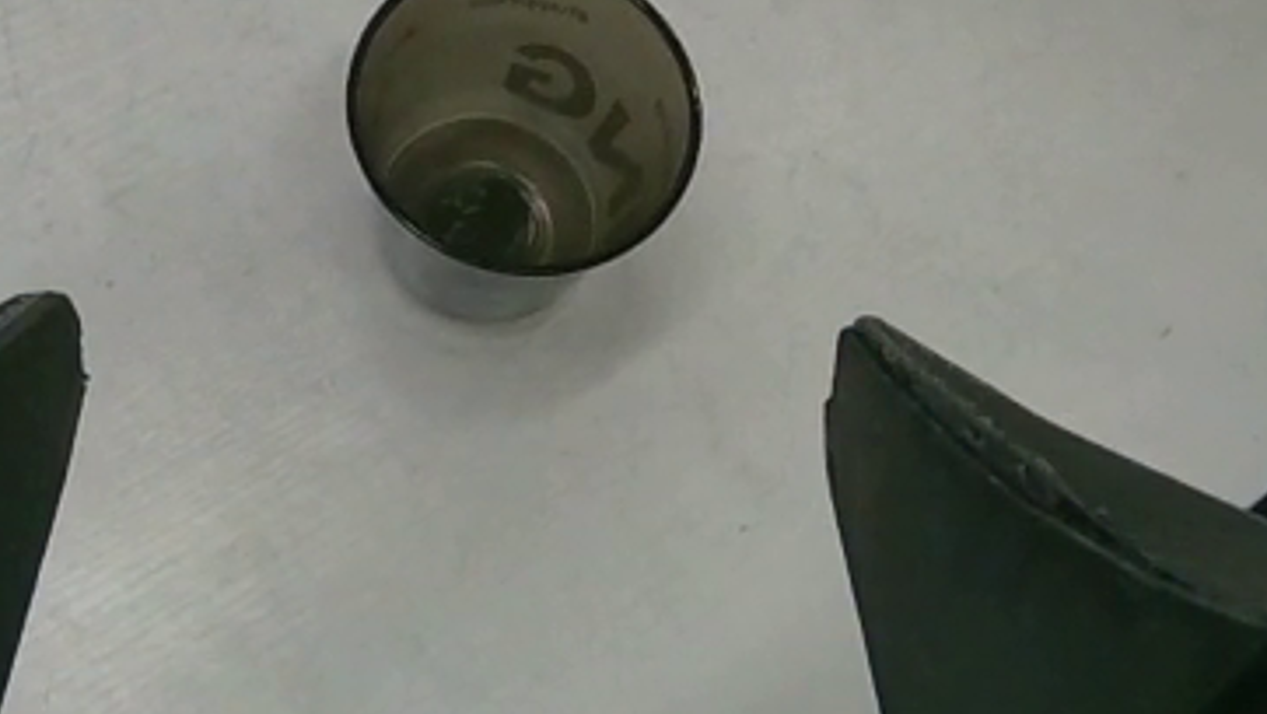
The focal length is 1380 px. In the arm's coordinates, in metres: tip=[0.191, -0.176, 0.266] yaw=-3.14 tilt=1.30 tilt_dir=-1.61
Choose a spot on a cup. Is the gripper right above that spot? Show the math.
Cup: at (519, 96)
Spot straight below the gripper: (351, 601)
Offset right in the picture: about 0.041 m
Offset up in the picture: about 0.143 m
Picture right, in the arm's axes = (cos(yaw), sin(yaw)) = (cos(-3.14), sin(-3.14)) = (-1.000, -0.002)
Picture up, in the arm's axes = (-sin(yaw), cos(yaw)) = (0.002, -1.000)
Move = offset right * picture right + offset up * picture up = 0.041 * (-1.000, -0.002) + 0.143 * (0.002, -1.000) = (-0.041, -0.143) m
New position = tip + move = (0.191, -0.176) + (-0.041, -0.143) = (0.150, -0.319) m
Distance to move = sqrt((-0.041)^2 + (-0.143)^2) = 0.149 m
Lined up (within 0.02 m)? 0.149 >= 0.02, so no
